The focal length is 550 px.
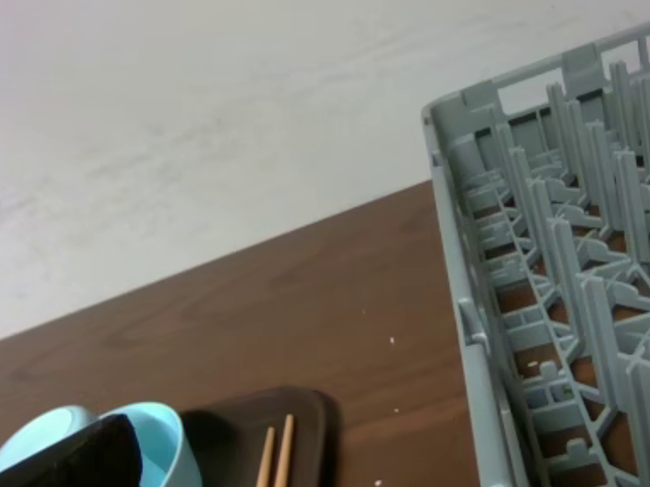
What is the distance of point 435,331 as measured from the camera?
0.38 meters

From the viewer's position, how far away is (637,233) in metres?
0.32

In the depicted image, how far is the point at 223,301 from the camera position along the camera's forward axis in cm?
56.4

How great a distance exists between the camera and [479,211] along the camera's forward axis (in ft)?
1.56

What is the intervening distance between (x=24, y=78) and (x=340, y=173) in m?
0.32

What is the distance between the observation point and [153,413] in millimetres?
351

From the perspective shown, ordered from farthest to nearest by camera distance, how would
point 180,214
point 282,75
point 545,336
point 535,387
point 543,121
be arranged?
1. point 180,214
2. point 282,75
3. point 543,121
4. point 545,336
5. point 535,387

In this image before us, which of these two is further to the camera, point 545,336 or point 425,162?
point 425,162

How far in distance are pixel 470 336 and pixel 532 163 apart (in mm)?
341

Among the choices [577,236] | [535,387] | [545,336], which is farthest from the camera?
[577,236]

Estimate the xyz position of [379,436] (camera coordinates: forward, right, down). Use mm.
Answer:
(323, 33, 115)

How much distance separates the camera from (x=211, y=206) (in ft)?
2.08

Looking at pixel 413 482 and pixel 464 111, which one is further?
pixel 464 111

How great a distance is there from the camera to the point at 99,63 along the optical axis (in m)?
0.57

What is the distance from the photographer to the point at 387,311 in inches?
16.91

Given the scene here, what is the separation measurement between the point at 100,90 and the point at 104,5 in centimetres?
8.0

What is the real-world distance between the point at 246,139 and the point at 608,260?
0.39 m

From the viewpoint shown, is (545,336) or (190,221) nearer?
(545,336)

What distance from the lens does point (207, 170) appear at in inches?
24.18

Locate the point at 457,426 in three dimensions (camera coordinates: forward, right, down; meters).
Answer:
(0.302, 0.075, 0.104)

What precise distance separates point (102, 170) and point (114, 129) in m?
0.05

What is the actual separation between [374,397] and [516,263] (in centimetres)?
13.9

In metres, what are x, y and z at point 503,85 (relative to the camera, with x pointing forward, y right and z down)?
(0.487, 0.162, -0.144)
